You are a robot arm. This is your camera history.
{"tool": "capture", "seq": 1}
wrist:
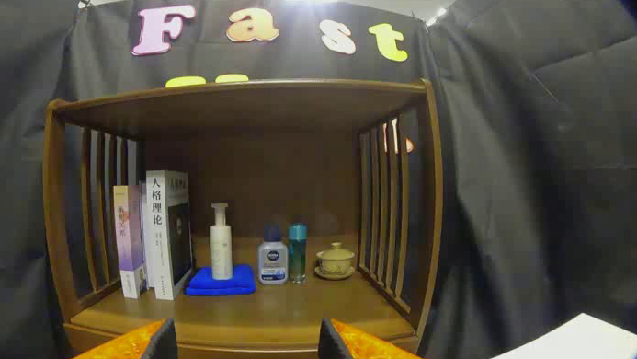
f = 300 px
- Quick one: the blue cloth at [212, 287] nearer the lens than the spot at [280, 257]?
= Yes
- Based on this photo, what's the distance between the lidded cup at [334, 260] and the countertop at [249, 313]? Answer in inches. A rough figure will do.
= 9
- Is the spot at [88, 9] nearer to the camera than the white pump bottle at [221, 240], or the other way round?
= white pump bottle at [221, 240]
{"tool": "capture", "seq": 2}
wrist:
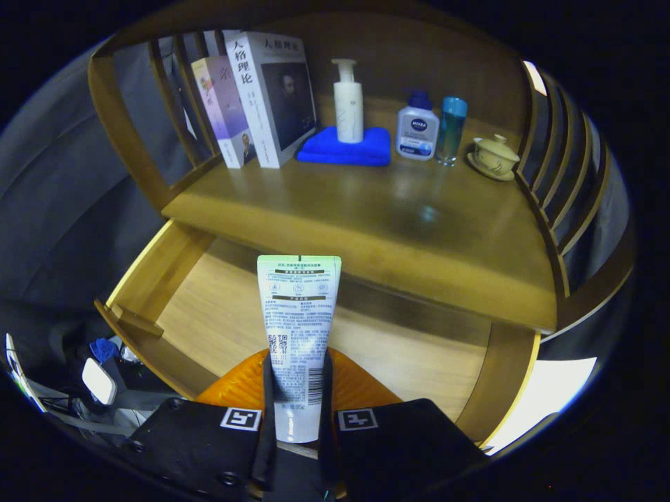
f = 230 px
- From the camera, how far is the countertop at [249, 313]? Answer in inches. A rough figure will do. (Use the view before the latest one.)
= 17
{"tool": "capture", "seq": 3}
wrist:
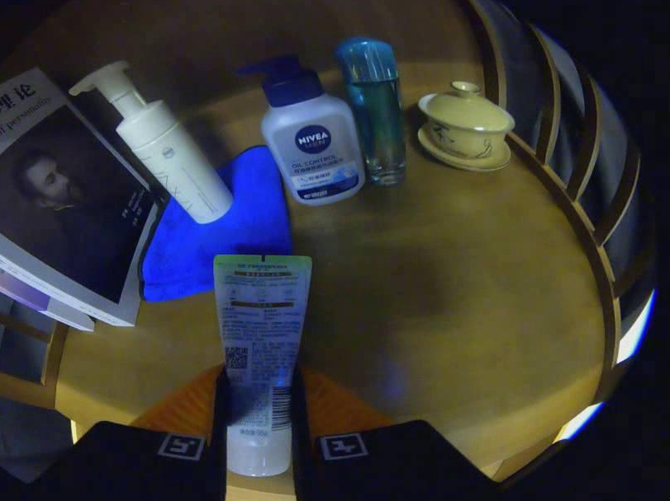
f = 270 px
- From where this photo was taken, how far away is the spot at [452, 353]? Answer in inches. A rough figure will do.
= 5
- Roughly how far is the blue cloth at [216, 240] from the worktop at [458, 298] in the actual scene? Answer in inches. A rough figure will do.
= 7
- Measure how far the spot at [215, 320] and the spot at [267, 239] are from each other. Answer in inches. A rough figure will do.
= 3
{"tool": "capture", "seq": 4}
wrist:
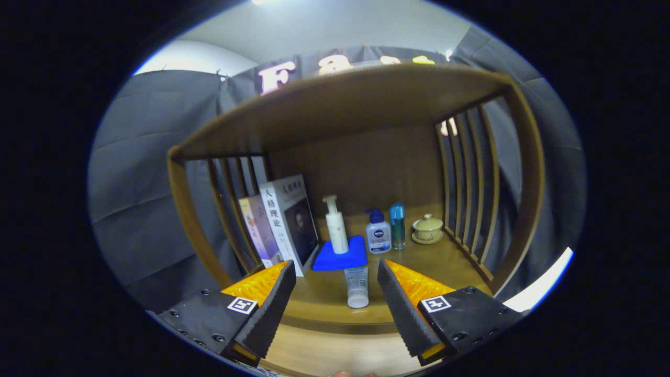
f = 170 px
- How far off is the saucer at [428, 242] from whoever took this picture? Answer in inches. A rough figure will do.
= 15
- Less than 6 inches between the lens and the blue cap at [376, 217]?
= No
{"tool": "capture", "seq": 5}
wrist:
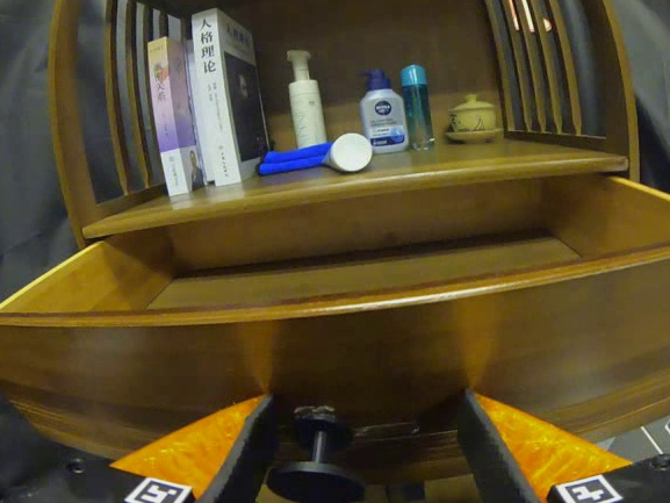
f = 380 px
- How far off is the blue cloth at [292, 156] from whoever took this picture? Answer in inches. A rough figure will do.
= 19
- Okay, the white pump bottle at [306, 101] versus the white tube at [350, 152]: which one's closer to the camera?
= white tube
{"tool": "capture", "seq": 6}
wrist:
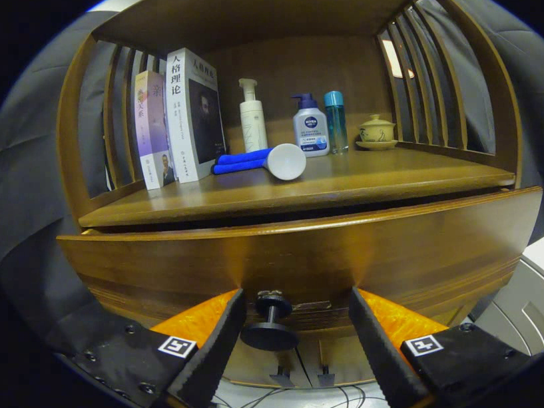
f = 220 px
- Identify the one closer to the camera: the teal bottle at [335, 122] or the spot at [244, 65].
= teal bottle at [335, 122]
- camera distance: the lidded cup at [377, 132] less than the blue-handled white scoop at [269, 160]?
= No
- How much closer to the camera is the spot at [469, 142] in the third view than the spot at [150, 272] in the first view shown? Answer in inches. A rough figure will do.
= 12
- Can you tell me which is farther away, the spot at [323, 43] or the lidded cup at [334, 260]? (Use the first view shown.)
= spot at [323, 43]
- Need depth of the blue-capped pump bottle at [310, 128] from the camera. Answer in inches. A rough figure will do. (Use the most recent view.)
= 14
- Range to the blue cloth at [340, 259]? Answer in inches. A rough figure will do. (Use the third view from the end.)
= 16
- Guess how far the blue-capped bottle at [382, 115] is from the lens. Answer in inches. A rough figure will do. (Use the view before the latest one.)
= 19
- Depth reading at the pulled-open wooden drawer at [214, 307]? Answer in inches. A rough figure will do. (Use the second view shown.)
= 11
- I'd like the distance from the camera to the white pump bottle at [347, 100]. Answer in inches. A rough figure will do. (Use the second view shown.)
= 10
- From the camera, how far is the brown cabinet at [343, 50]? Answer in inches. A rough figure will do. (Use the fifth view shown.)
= 22
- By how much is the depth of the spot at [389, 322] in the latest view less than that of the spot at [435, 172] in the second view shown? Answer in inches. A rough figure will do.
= 8
